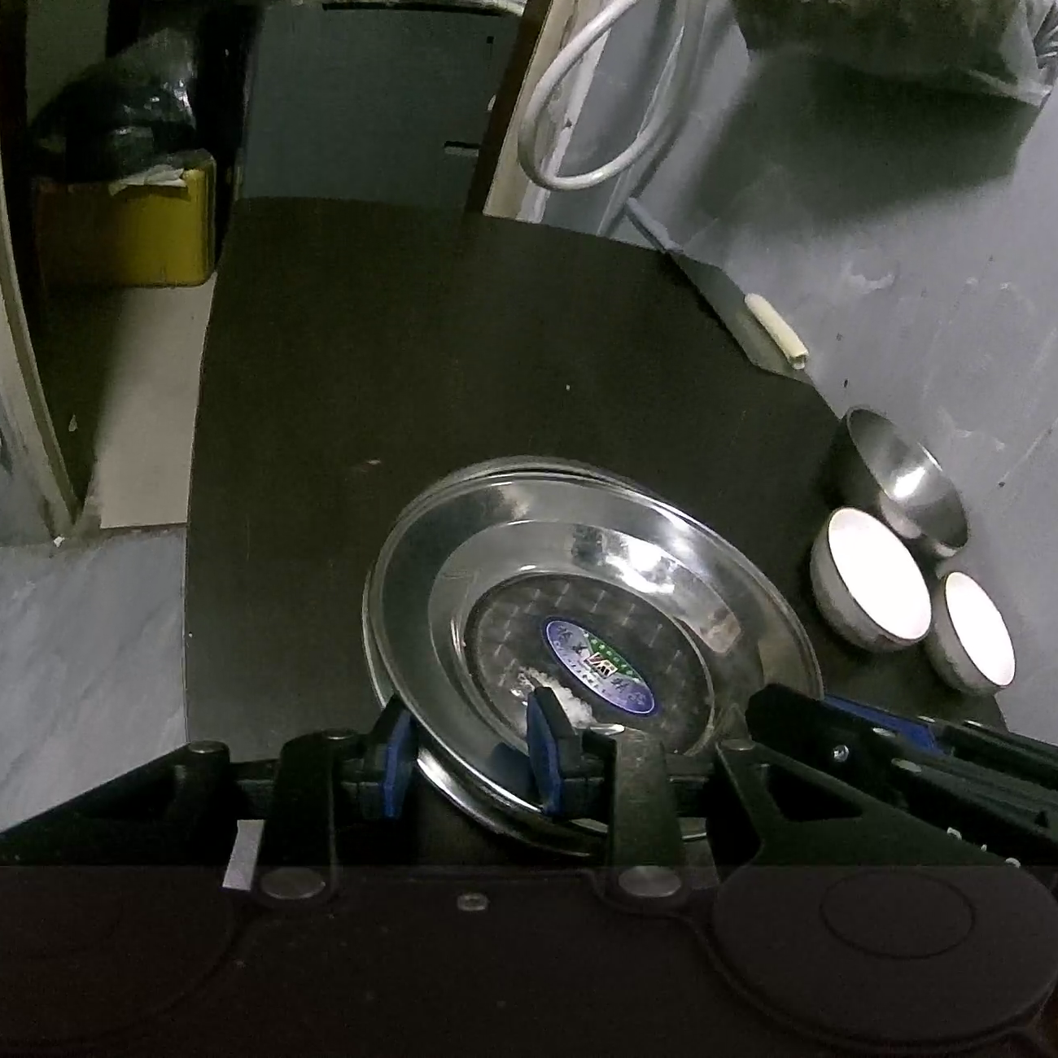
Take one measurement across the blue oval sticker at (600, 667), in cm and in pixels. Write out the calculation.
Real span ≈ 4.3 cm
Endpoints: (546, 622), (652, 711)
Span in pixels = √((652 − 546)² + (711 − 622)²) = 138 px
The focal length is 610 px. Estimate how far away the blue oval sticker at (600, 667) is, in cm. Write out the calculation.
Depth = focal length × real span ÷ span in pixels = 610 × 4.3 ÷ 138 = 19.0 cm
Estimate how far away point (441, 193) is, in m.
1.034
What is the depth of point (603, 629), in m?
0.191
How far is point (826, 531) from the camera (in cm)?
28.9
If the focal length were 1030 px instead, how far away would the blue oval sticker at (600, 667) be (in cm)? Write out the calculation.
Depth = focal length × real span ÷ span in pixels = 1030 × 4.3 ÷ 138 = 32.1 cm
